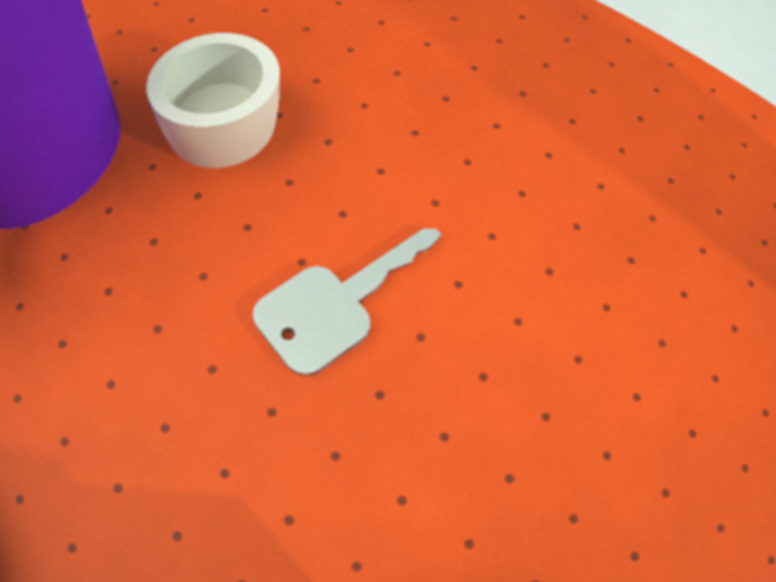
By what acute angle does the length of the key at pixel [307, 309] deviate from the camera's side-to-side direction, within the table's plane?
40°
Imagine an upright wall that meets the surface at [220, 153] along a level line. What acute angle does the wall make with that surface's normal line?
82°
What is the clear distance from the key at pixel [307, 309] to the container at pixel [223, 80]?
45 mm
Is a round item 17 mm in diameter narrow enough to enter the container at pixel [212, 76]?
yes
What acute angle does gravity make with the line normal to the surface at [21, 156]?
90°
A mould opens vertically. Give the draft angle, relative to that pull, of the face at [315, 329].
90°
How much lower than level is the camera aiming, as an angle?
62°
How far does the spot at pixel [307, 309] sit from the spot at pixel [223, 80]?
89 mm
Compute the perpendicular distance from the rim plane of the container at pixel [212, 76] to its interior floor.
17 mm
